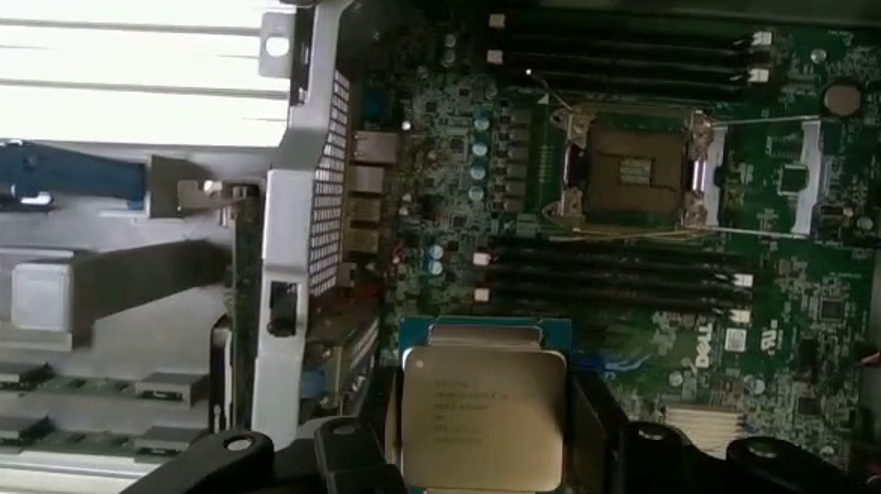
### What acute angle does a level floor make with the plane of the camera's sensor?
5°.

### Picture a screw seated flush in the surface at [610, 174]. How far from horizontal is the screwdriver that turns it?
88°.

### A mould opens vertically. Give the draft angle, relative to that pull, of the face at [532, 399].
82°.

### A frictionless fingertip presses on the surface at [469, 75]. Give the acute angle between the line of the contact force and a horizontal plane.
87°.

